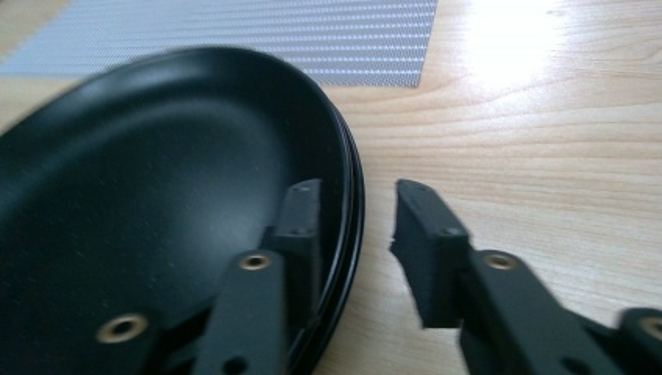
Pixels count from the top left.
<question>distance from point (80,303) to point (489,166), in m? Leave out the unit.</question>
<answer>0.198</answer>
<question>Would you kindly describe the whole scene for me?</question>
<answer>A stack of dark, round, shallow dishes, which could be plates or pans, sits on the left of a light wood-grain surface. A grey woven mat lies behind it, and bright light reflects off the surface at the upper right. In the foreground, the two black fingers of a gripper are positioned around the edge of the stack.</answer>
<question>Tell me how far into the scene the pan at (155,194) sits, measured from the camera. (Unit: m) Leave out the unit.</question>
<answer>0.177</answer>
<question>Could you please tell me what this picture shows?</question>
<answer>The picture shows a robot gripper with its two dark fingers on either side of the rim of a stack of black, round dishes on a light wooden surface.</answer>
<question>Between point (302,46) and point (17,233), what's the distance, in m? Leave out the unit.</question>
<answer>0.212</answer>
<question>In three-dimensional space, how far apart are the pan at (155,194) and point (422,157), in m? Leave out the unit.</question>
<answer>0.140</answer>
